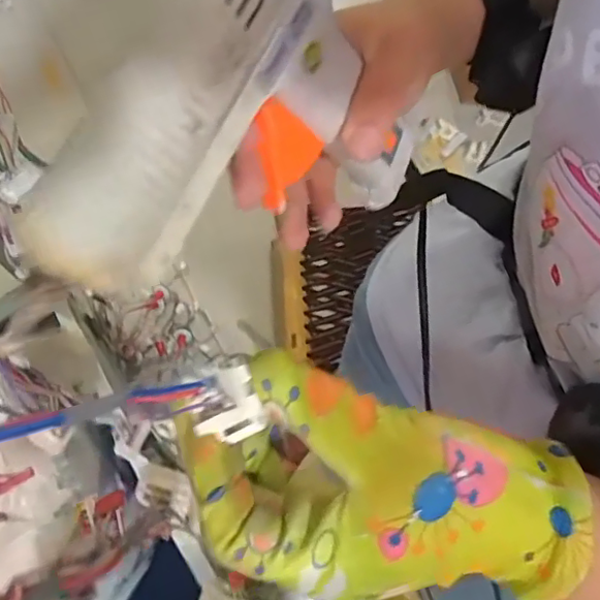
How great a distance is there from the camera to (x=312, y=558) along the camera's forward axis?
204 millimetres

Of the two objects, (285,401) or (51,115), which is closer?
(285,401)

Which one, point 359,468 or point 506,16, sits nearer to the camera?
point 359,468

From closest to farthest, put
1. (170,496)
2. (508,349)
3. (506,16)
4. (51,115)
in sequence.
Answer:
(506,16) < (508,349) < (170,496) < (51,115)

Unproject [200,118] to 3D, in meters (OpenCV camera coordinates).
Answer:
(-0.031, -0.057, 0.172)

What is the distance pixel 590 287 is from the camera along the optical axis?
264 millimetres

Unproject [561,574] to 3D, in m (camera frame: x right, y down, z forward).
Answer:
(0.082, 0.086, 0.212)

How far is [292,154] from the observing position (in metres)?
0.242

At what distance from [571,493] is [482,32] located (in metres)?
0.227

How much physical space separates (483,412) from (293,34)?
0.887 ft

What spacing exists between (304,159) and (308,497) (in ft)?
0.440

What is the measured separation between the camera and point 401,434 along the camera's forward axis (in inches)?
7.73

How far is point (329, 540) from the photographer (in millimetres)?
206

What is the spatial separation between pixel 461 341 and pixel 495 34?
19.1 centimetres

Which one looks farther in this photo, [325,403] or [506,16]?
[506,16]

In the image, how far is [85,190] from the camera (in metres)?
0.158

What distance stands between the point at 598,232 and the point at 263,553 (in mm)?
182

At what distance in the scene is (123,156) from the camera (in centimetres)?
16.1

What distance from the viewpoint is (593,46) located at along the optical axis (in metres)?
0.224

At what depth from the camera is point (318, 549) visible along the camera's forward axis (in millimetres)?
205

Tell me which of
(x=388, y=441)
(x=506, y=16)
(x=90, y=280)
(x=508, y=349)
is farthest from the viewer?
(x=508, y=349)

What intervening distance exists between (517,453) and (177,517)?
0.952 ft

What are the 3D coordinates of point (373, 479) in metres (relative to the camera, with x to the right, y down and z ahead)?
(0.021, 0.055, 0.196)
